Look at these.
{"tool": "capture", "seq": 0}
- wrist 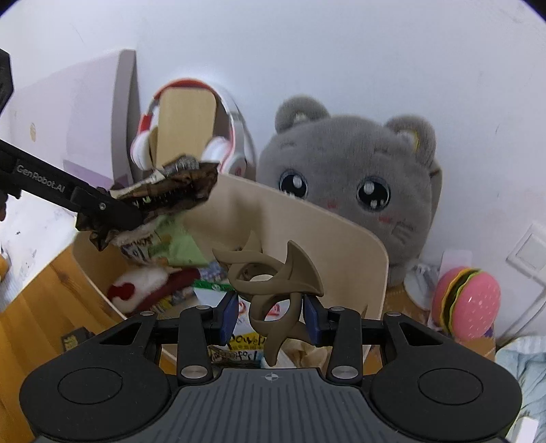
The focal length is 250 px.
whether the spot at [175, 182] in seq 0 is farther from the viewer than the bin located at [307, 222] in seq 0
No
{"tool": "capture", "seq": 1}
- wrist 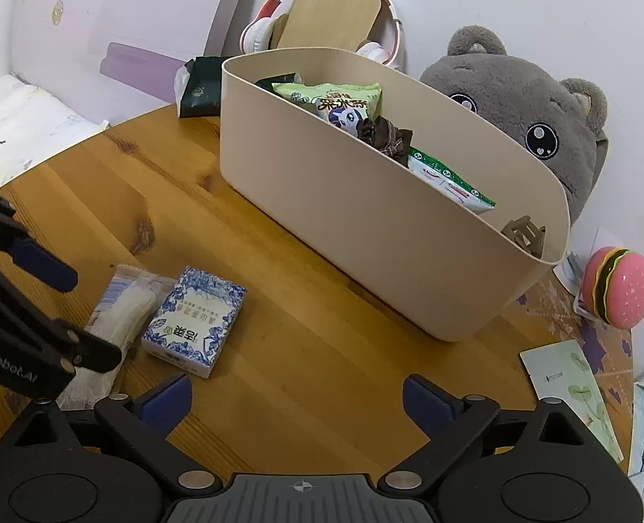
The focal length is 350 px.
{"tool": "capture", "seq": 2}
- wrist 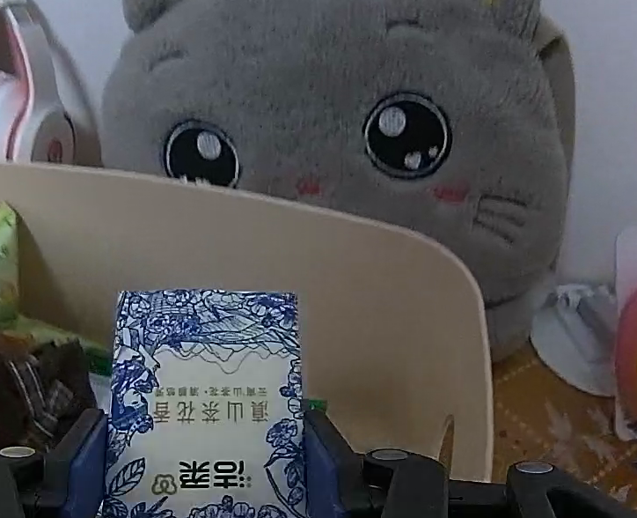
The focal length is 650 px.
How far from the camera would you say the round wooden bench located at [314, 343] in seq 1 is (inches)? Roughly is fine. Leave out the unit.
10
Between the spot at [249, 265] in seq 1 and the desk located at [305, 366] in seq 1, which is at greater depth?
spot at [249, 265] in seq 1
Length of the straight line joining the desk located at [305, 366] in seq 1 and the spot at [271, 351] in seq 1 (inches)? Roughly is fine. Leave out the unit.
1
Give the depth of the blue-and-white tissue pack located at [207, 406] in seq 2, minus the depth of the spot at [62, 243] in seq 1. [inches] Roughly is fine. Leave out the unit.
-4
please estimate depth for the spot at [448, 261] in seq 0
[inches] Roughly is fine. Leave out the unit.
11
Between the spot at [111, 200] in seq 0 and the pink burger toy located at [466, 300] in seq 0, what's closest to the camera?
spot at [111, 200] in seq 0
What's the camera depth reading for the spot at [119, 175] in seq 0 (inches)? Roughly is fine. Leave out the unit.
20
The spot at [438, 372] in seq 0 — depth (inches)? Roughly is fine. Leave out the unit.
2
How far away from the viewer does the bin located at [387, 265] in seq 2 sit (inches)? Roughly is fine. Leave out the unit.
11
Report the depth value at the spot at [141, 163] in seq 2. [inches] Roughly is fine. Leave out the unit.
14
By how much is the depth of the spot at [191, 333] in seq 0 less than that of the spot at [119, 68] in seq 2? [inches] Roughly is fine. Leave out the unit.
10
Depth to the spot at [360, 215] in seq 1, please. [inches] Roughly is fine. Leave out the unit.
9
